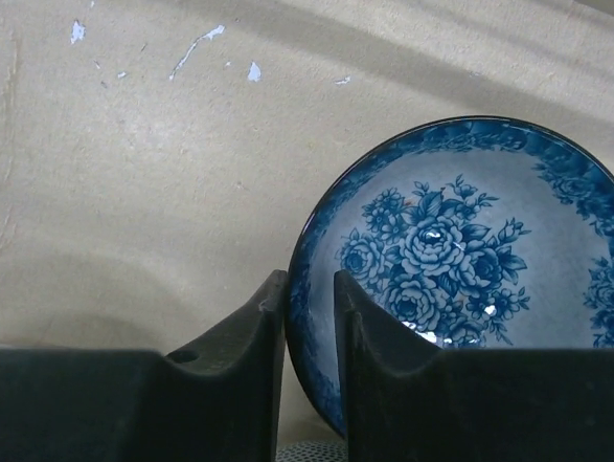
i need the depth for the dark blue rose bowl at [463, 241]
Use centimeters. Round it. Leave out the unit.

15

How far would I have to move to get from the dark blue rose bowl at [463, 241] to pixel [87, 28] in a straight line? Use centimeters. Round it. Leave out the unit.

17

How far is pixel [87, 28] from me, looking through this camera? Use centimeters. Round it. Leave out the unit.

16

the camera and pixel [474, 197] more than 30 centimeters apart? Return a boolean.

False

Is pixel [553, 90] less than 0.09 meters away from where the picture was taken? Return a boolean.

False

